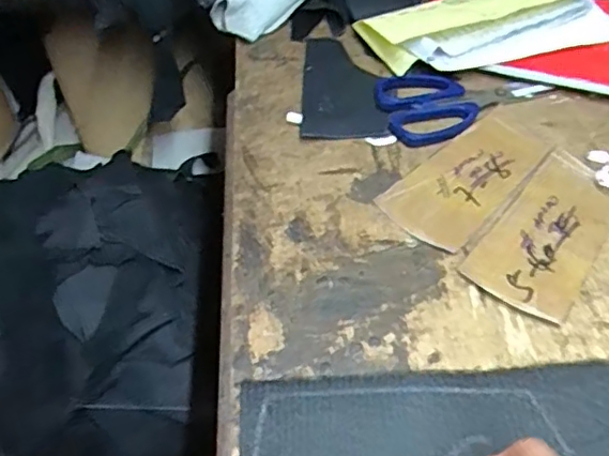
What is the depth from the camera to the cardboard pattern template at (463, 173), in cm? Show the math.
Opposite edges: (408, 233), (515, 126)
Real size parallel to the image plane: about 11.8 cm
Apparent size = sqrt((515 - 408)^2 + (233 - 126)^2) = 151 px
Focal length: about 640 px
Depth = focal length * real size / apparent size = 640 * 11.8 / 151 = 50.0 cm
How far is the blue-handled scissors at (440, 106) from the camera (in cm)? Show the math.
Opposite edges: (388, 122), (492, 103)
Real size parallel to the image plane: about 9.3 cm
Apparent size = sqrt((492 - 388)^2 + (122 - 103)^2) = 106 px
Depth = focal length * real size / apparent size = 640 * 9.3 / 106 = 56.2 cm
